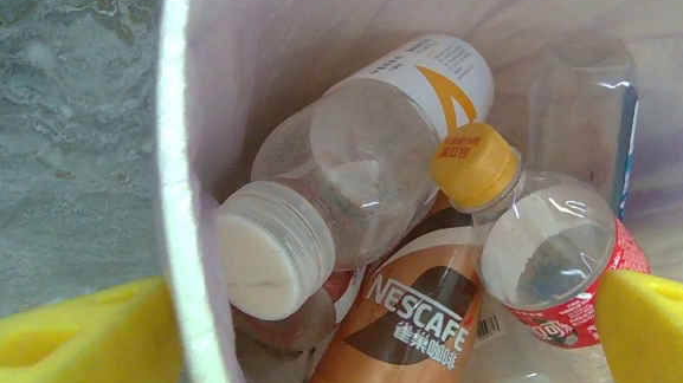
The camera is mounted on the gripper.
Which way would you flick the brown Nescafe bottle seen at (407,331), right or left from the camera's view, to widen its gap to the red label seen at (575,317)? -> Left
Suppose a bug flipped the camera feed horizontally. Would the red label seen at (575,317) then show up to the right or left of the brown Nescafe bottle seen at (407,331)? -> Left
